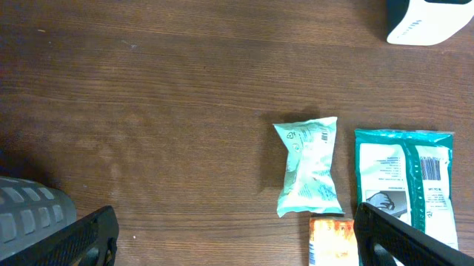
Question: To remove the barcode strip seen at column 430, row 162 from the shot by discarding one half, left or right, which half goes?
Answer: right

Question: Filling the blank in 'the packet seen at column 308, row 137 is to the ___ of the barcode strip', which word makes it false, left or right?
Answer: right

